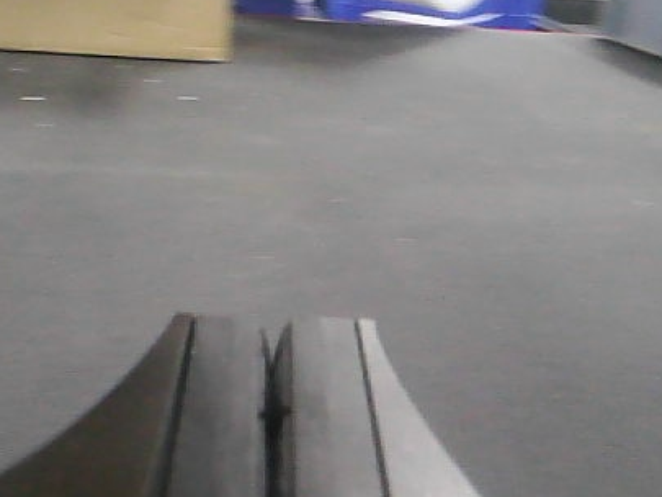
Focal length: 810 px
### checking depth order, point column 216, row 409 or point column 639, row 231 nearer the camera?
Comparing how far point column 216, row 409 and point column 639, row 231 are from the camera, the nearer is point column 216, row 409.

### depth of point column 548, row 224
Point column 548, row 224 sits 58.0 cm from the camera.

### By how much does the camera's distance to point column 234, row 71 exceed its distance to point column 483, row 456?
Subtracting the depth of point column 483, row 456 from that of point column 234, row 71 gives 55.9 cm.

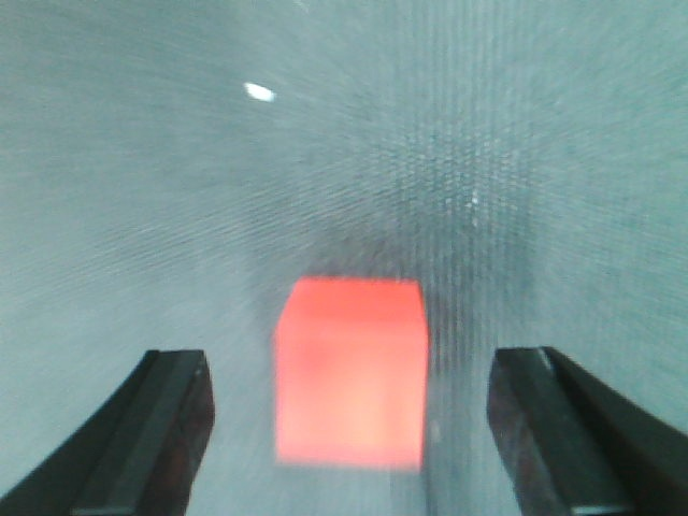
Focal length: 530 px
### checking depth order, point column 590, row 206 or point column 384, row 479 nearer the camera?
Comparing how far point column 590, row 206 and point column 384, row 479 are from the camera, the nearer is point column 590, row 206.

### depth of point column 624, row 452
Point column 624, row 452 sits 7.5 cm from the camera.

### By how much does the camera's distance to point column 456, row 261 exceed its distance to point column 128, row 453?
Subtracting the depth of point column 128, row 453 from that of point column 456, row 261 gives 7.3 cm.

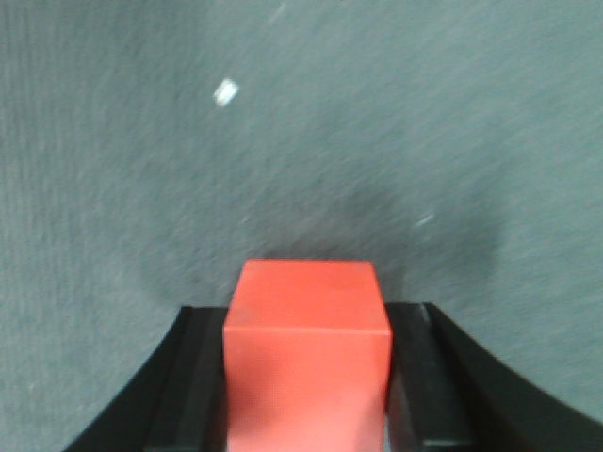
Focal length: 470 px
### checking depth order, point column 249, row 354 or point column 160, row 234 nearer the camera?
Comparing how far point column 249, row 354 and point column 160, row 234 are from the camera, the nearer is point column 249, row 354.

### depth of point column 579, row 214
Point column 579, row 214 sits 11.5 cm from the camera.

